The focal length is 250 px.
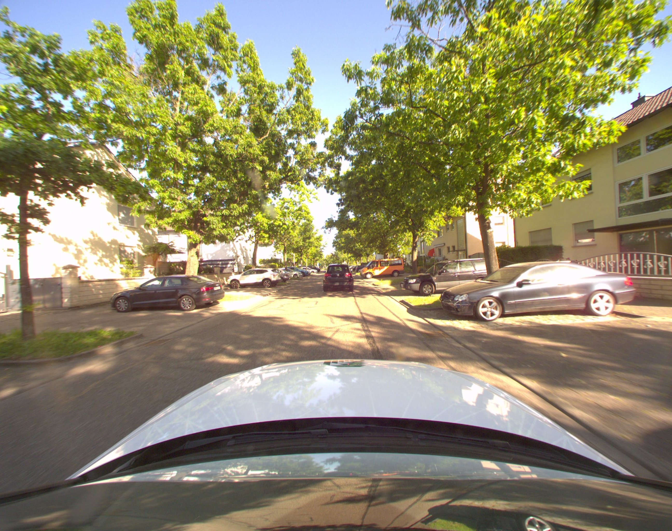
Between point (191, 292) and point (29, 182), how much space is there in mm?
5435

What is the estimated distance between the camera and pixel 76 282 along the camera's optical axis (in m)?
10.7

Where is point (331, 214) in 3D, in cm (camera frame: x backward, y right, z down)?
(-3164, -118, -620)

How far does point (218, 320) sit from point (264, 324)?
84.6 inches

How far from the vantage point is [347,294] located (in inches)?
514

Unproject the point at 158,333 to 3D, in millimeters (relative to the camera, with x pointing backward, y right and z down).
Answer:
(-6615, -4793, 1798)

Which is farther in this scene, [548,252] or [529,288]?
[548,252]

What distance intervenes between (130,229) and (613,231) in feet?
92.5

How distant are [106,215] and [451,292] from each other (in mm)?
19441

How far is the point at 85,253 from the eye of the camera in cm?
1382

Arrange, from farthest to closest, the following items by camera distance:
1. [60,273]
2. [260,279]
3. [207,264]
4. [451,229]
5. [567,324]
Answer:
[451,229], [207,264], [260,279], [60,273], [567,324]

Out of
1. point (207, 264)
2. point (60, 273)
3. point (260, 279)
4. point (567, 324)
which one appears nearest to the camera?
point (567, 324)

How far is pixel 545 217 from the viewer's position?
16830 millimetres

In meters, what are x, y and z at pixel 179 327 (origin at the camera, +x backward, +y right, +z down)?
(-7.25, -4.67, 1.79)

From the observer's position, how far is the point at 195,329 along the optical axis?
271 inches

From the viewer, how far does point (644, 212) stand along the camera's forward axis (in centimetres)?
1142

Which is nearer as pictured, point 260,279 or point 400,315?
point 400,315

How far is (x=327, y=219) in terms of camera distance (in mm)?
31723

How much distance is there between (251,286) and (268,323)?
15.7 metres

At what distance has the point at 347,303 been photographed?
32.5 ft

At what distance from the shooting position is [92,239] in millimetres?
14279

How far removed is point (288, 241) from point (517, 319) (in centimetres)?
2909

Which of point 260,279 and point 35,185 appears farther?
point 260,279
